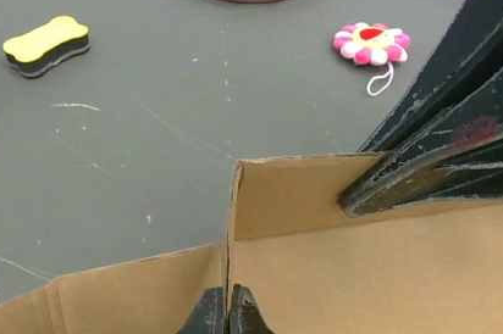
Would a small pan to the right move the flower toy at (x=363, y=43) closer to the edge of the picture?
no
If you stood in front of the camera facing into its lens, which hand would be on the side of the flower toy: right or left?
left
